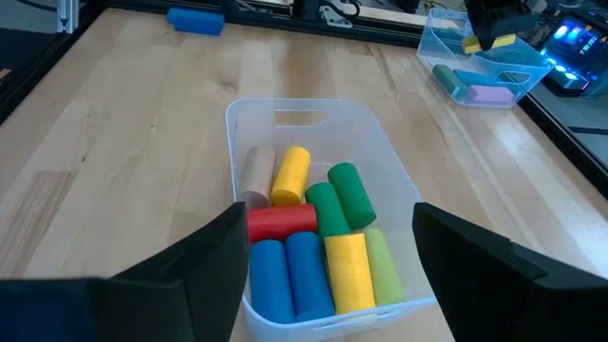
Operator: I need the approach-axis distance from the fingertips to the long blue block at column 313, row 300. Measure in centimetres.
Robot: Approximately 7.4 cm.
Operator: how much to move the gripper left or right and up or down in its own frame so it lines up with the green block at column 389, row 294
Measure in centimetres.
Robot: 5.3 cm to the right / 11.2 cm down.
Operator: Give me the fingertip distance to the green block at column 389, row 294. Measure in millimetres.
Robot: Approximately 151 mm.
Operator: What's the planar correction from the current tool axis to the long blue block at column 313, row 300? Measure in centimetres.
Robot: 0.4 cm to the left / 10.7 cm down.
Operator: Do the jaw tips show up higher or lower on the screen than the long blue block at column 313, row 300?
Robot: Higher.
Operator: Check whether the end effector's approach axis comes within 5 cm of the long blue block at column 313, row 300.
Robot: No.
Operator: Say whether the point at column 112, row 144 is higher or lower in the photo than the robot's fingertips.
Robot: Higher.
